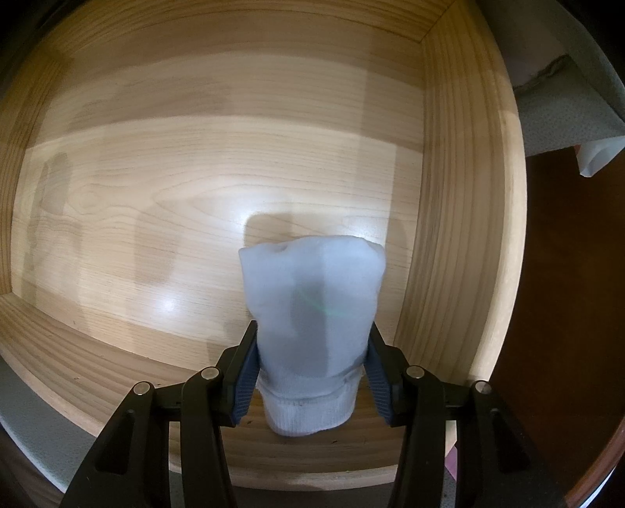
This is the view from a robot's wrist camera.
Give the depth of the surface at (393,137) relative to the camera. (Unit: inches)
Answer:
6.6
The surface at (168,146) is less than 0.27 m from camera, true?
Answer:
yes
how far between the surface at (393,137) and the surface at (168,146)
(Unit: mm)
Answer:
177
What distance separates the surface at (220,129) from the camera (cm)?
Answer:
14.9
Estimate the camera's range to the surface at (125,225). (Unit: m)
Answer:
0.151
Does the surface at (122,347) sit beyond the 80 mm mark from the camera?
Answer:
yes
